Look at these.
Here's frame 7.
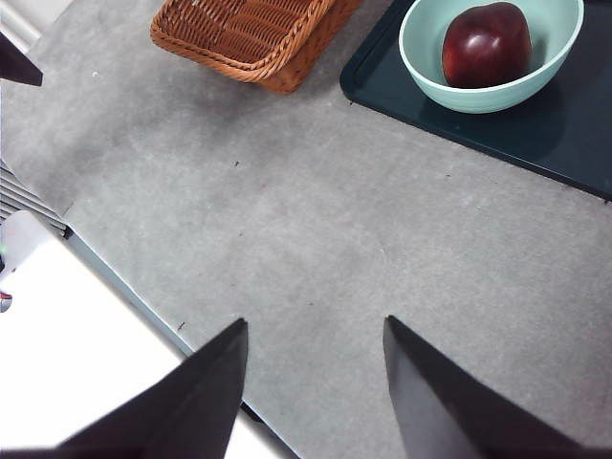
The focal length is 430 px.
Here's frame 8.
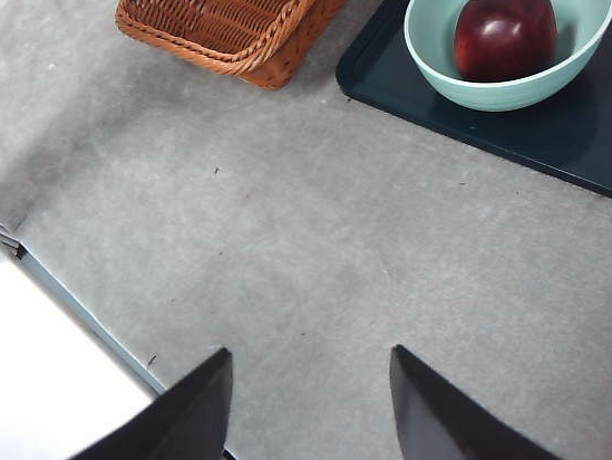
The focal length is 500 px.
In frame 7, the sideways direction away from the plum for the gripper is left.
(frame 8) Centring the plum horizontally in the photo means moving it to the left.
